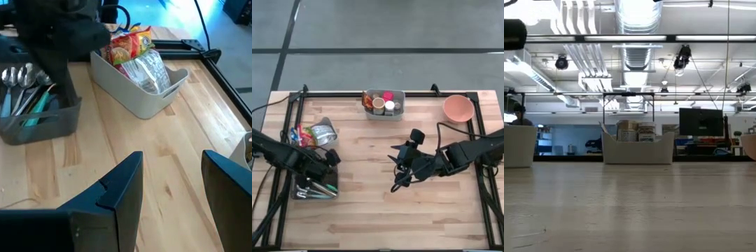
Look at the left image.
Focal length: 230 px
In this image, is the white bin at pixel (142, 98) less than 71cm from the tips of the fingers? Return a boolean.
True

